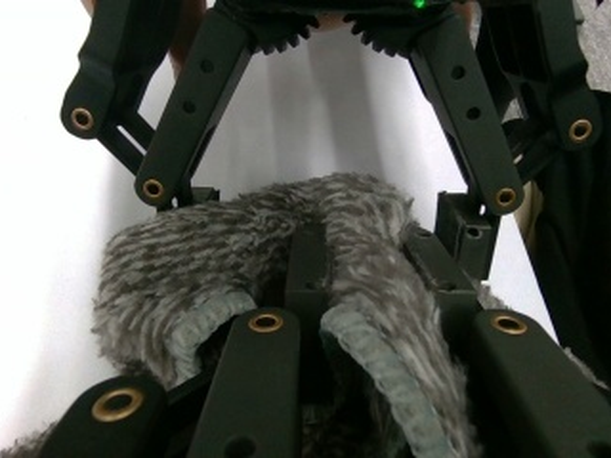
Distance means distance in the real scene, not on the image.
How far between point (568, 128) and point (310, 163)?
9.7 cm

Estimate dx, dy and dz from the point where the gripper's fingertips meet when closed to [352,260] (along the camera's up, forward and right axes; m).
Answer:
(0.002, -0.037, -0.006)

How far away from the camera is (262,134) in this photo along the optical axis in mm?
174

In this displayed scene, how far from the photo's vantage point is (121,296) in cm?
8.3

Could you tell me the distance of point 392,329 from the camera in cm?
6.4

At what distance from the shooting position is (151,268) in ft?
0.274

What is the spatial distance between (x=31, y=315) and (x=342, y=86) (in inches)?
5.89

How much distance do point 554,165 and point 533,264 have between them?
0.071 m

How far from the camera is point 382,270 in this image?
7.3 cm

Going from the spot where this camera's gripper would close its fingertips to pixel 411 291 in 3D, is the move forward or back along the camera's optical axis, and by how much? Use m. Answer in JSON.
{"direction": "back", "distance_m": 0.042}

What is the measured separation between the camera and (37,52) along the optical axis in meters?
0.185

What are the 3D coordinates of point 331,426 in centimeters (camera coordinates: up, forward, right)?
(-3.7, 7.7, 0.5)

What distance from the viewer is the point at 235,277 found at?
0.083m

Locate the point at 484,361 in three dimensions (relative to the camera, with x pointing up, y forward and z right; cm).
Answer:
(-2.1, 6.3, 2.8)

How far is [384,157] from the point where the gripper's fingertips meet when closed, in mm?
73

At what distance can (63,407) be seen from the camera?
0.134 m

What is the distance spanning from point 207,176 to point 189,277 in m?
0.091

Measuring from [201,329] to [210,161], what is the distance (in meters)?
0.106

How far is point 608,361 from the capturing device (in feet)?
0.686

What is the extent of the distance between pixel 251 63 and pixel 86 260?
10.7 centimetres

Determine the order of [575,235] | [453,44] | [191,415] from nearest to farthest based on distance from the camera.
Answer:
1. [191,415]
2. [453,44]
3. [575,235]

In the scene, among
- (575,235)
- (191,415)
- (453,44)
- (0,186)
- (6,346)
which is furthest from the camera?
(575,235)

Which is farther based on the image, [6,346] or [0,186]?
[0,186]

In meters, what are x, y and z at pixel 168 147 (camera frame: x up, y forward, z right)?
(0.021, 0.110, -0.035)

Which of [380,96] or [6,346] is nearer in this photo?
[6,346]

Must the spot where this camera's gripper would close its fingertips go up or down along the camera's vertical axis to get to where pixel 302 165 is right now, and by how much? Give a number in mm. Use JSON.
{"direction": "up", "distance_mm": 34}

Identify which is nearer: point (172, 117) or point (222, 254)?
point (222, 254)
